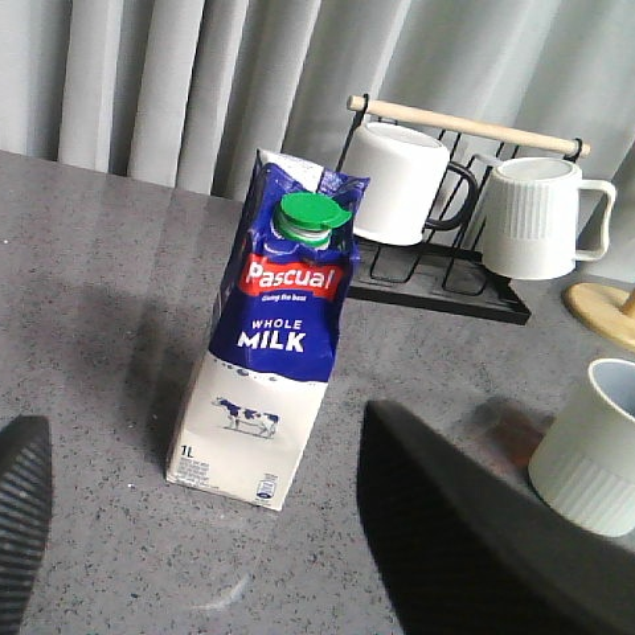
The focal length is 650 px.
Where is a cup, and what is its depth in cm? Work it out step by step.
Pixel: (531, 195)
Edges: (541, 279), (546, 157)
Apparent size = sqrt((546 - 541)**2 + (279 - 157)**2) = 122 px
Physical size ~ 11.4 cm
Depth = focal length * physical size / apparent size = 650 * 11.4 / 122 = 60.7 cm
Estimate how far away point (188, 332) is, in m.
0.539
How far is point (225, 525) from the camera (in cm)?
38.7
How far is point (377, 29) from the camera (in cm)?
66.9
